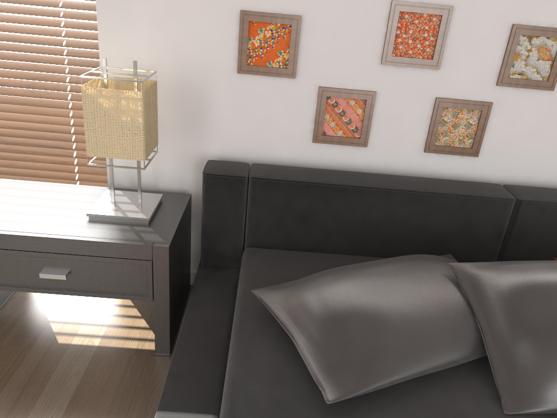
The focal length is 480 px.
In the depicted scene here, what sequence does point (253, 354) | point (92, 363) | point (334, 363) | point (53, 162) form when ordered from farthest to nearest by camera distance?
point (53, 162)
point (92, 363)
point (253, 354)
point (334, 363)

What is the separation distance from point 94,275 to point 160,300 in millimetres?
214

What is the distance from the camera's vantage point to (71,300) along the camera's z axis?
184cm

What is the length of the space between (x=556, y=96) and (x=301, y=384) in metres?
1.33

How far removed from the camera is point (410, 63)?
1630 millimetres

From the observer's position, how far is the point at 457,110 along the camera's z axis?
170cm

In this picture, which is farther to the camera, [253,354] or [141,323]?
[141,323]

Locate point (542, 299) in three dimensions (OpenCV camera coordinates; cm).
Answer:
(66, 23, 121)

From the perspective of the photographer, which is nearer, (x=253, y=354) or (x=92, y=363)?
(x=253, y=354)

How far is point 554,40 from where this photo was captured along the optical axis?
1601 mm

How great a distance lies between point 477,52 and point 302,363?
1173 mm

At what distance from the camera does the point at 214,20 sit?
5.19ft

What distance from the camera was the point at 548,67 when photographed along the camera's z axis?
1639mm

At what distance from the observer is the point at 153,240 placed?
146cm

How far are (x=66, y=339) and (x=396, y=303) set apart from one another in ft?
3.68

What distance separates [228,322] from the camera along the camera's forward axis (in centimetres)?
151

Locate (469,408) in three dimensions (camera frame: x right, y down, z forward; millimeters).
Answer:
(441, 461, 1115)

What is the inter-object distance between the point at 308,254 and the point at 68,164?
114 centimetres

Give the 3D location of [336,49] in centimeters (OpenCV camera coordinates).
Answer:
(20, -53, 162)

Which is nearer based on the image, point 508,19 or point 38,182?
point 508,19

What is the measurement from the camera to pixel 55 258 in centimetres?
146

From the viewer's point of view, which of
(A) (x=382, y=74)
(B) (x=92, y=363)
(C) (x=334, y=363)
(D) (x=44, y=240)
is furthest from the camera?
(A) (x=382, y=74)

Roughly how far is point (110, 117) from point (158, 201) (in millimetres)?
358
